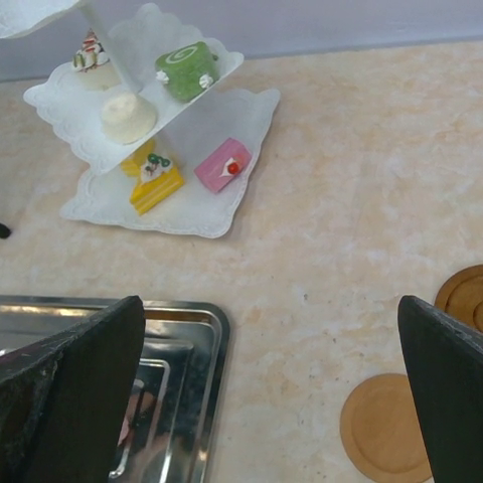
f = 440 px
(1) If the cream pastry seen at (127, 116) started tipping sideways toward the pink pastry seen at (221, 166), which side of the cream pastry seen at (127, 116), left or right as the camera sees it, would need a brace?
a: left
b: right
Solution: b
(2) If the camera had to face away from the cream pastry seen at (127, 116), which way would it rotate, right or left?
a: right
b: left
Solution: a
